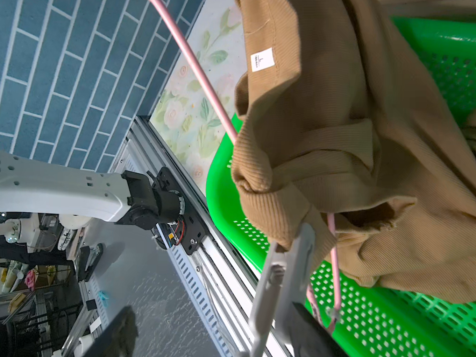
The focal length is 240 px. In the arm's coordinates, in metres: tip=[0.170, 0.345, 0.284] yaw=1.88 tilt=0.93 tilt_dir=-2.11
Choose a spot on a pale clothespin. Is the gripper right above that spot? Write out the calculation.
Pale clothespin: at (278, 282)
Spot straight below the gripper: (340, 260)
Offset right in the picture ≈ 0.018 m, ignoring height (the point only appears left of the landing spot because of the viewpoint)
Offset up in the picture ≈ 0.009 m, ignoring height (the point only appears below the landing spot because of the viewpoint)
Picture right, in the arm's axes = (cos(yaw), sin(yaw)) = (cos(1.88), sin(1.88)) = (-0.304, 0.953)
Picture up, in the arm's axes = (-sin(yaw), cos(yaw)) = (-0.953, -0.304)
Move = offset right × picture right + offset up × picture up = 0.018 × (-0.304, 0.953) + 0.009 × (-0.953, -0.304) = (-0.014, 0.014) m
Target = tip + move = (0.170, 0.345) + (-0.014, 0.014) = (0.156, 0.359) m
Distance to move = √((-0.014)² + 0.014²) = 0.01980 m
Lined up (within 0.02 m)? 0.01980 < 0.02, so yes
